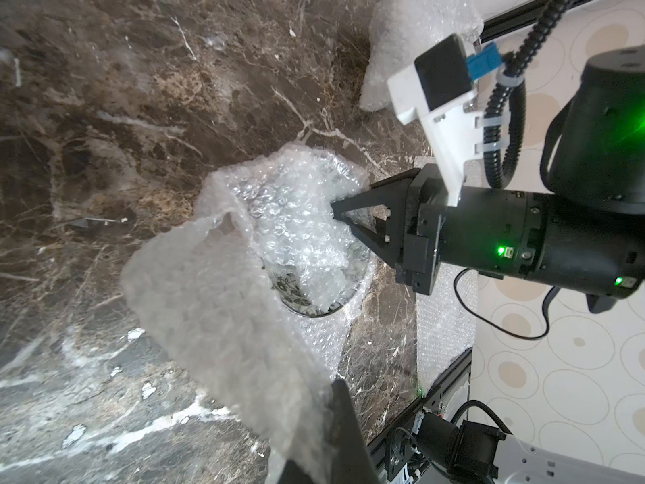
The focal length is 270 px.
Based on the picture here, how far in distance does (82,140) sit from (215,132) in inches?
3.14

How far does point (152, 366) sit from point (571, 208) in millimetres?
286

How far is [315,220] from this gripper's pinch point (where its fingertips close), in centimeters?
13.2

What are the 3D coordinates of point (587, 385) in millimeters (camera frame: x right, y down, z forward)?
(556, 282, 563)

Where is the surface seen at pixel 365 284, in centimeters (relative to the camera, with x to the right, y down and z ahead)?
(3.8, 3.5, 24.2)

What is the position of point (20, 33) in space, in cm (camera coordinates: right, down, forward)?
(-15.1, -9.8, 13.6)

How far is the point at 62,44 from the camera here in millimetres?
147

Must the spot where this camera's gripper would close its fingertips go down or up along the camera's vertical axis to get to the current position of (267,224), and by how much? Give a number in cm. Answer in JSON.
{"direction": "up", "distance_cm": 6.2}

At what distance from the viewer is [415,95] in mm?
168

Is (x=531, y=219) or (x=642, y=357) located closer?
(x=531, y=219)

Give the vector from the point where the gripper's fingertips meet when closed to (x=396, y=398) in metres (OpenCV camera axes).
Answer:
(0.120, 0.189, 0.347)

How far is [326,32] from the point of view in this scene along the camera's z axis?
280 millimetres

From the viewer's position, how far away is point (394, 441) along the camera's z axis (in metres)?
0.42

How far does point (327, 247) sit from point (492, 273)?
0.12 m

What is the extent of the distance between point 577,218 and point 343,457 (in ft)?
0.60

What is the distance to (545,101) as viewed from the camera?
0.59 m

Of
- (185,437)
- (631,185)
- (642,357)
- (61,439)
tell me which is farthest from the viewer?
(642,357)

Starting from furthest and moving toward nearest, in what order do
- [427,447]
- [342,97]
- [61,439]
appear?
[427,447] → [342,97] → [61,439]

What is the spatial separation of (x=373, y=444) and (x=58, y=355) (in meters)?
0.40

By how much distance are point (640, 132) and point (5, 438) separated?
33.5 cm

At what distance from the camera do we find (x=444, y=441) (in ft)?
1.41

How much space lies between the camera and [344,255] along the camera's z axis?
0.750ft

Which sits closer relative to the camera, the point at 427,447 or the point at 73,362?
the point at 73,362

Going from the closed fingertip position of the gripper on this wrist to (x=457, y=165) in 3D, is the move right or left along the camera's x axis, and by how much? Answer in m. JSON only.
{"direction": "right", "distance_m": 0.090}

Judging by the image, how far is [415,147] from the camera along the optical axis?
0.43 meters

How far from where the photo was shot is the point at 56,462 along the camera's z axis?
15.6 cm

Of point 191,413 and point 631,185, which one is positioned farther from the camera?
point 191,413
